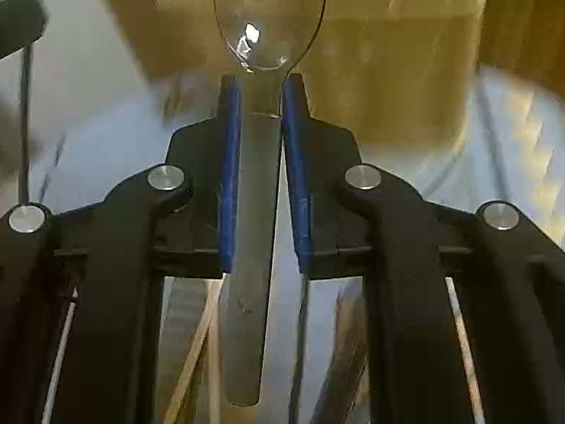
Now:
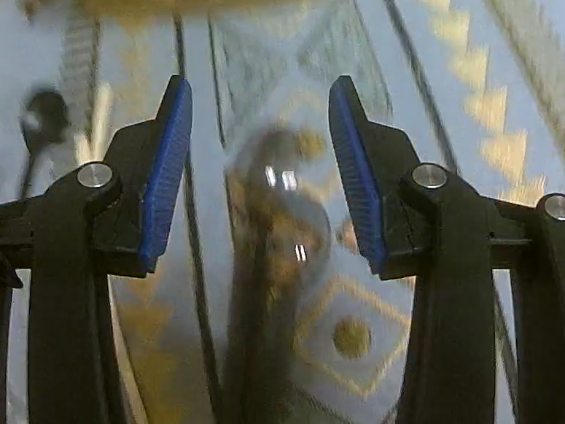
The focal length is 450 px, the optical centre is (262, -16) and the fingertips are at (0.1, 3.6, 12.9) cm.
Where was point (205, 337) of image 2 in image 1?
[291, 423]
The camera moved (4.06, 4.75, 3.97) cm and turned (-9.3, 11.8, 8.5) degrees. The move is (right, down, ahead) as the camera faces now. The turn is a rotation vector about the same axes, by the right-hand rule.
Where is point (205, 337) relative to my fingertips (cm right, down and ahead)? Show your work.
Match in image 1: (291, 423)
Lens distortion: too large to triangulate
Depth ≈ 16.1 cm
Right of the camera ≈ -2.7 cm
Down from the camera ≈ 16.5 cm
From the fingertips = (right, down, depth) − fingertips = (-2.7, 16.5, 16.1) − (0.1, 3.6, 12.9) = (-2.8, 12.9, 3.2) cm
Is that point where the fingertips would close? no
